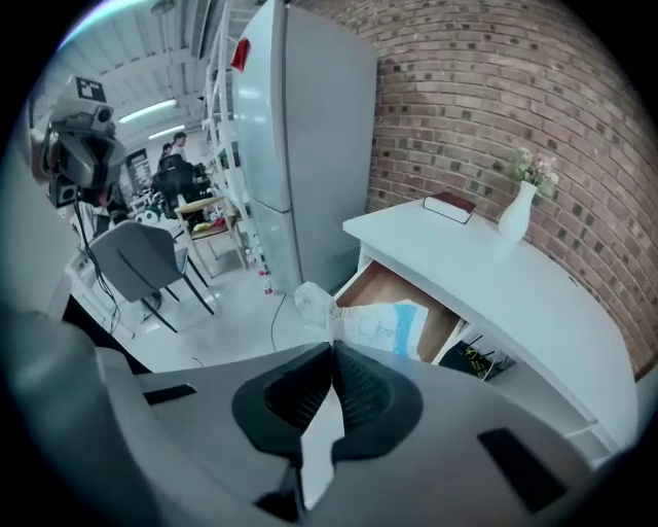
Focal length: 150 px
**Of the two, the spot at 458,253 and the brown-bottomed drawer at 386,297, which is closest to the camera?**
the spot at 458,253

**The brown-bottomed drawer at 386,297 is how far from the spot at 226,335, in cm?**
107.8cm

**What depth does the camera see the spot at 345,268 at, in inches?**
48.4in

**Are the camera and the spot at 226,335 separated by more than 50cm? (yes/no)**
yes

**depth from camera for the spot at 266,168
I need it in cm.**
56.4cm

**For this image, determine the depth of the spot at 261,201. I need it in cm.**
76.1cm

